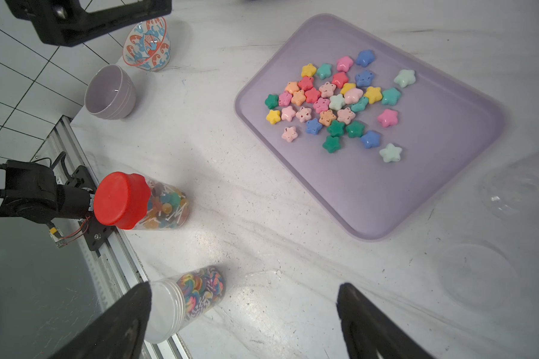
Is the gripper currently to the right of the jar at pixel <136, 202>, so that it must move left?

yes

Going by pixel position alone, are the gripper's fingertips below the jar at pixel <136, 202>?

yes

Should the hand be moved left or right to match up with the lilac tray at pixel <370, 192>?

right

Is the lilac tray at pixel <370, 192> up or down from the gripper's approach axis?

down

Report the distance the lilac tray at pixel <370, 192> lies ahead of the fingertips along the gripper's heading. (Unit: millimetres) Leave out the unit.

172

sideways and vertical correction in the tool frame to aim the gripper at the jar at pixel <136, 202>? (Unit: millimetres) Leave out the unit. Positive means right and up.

[-138, -51]

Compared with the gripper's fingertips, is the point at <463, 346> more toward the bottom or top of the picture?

bottom

